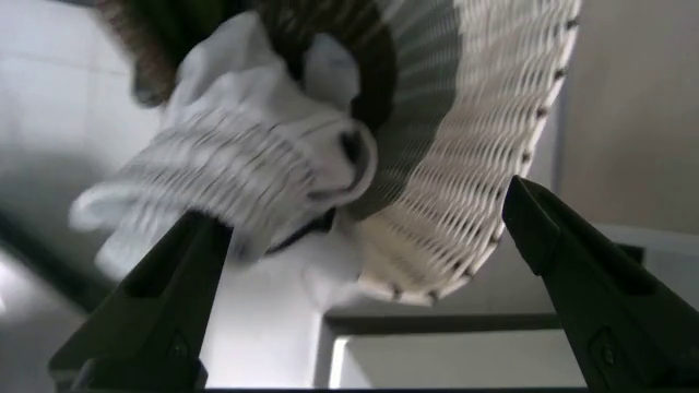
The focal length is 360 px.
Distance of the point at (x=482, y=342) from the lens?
It's about 0.701 m away.
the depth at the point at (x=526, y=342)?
The point at (x=526, y=342) sits about 0.736 m away.
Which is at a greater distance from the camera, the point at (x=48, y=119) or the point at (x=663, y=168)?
It would be the point at (x=663, y=168).
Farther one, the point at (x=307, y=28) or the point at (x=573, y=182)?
My answer is the point at (x=573, y=182).
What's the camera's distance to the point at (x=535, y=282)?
I'd estimate 0.882 m.
